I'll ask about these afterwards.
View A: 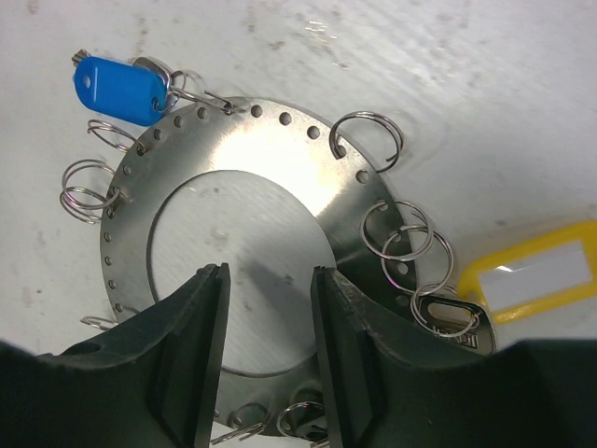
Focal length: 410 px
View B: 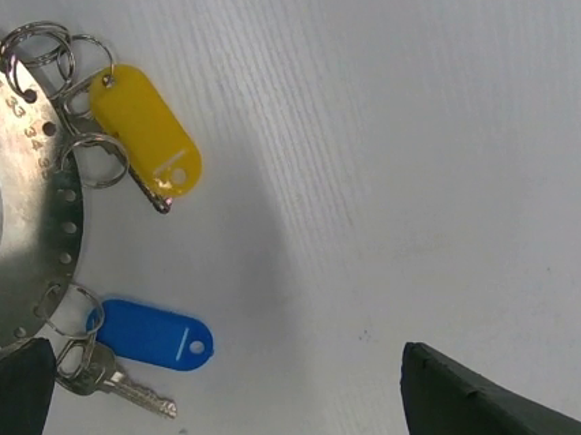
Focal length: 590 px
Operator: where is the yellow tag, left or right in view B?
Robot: left
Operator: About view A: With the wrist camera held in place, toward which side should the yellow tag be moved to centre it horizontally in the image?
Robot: left
